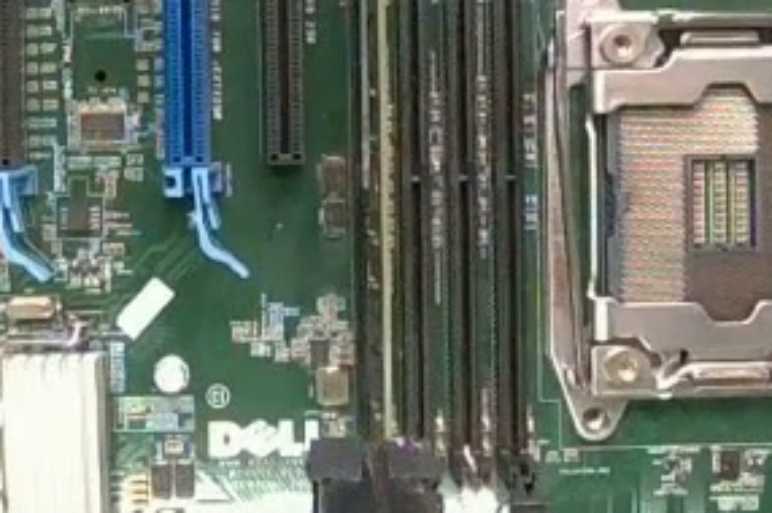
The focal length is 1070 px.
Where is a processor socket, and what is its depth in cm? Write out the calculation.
Pixel: (719, 152)
Endpoints: (717, 14), (725, 395)
Apparent size = √((725 − 717)² + (395 − 14)²) = 381 px
Physical size ≈ 8.3 cm
Distance from the camera = focal length × physical size / apparent size = 1070 × 8.3 / 381 = 23.3 cm
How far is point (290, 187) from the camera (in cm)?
23.5
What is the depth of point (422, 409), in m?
0.232
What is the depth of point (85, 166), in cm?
23.5
